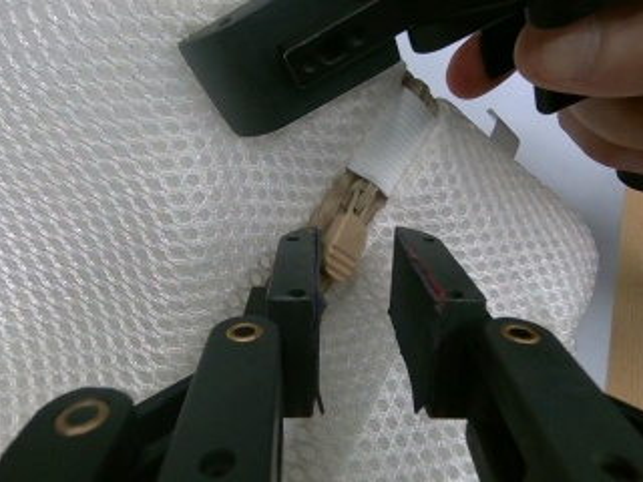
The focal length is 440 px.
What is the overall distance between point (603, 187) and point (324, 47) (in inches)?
8.11

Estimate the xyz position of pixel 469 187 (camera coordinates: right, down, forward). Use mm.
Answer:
(44, -16, 130)

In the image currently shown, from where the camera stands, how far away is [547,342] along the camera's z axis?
0.065 metres

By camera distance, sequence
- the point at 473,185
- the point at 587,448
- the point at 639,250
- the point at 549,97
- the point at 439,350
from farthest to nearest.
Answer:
1. the point at 639,250
2. the point at 473,185
3. the point at 549,97
4. the point at 439,350
5. the point at 587,448

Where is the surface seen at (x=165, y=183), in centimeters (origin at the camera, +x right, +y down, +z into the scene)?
(-4.0, -1.5, 11.1)

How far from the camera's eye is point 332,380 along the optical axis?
11.9 centimetres

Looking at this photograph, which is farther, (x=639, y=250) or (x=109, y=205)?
(x=639, y=250)

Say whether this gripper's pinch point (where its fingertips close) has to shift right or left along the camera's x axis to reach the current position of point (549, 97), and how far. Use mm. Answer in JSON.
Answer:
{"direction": "right", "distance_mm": 43}

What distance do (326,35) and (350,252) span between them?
0.057m

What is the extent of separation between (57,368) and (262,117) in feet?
0.278

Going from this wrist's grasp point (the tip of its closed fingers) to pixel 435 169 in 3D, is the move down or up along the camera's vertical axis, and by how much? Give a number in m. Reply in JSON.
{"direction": "up", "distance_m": 0.028}

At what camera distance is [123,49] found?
0.102 meters

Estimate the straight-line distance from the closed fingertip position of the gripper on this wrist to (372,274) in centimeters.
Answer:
1.3

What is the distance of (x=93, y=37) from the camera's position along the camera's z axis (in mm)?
101

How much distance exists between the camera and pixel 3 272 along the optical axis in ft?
0.368

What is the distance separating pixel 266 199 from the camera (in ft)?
0.391

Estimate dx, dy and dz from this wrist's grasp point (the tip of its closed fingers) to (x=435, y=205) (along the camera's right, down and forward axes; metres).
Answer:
(0.025, -0.018, 0.014)

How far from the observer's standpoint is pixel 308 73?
89 mm

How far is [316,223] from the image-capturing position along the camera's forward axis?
0.405ft

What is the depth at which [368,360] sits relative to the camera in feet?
0.391

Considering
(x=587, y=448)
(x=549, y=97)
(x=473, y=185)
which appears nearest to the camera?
(x=587, y=448)

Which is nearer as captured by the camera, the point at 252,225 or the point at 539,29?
the point at 539,29

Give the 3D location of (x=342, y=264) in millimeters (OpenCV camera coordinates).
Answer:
(6, 6, 120)

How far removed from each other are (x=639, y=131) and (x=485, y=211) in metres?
0.042

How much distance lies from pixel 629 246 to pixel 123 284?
0.767 ft

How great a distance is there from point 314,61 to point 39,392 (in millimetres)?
107

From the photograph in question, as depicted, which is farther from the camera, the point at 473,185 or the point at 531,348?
the point at 473,185
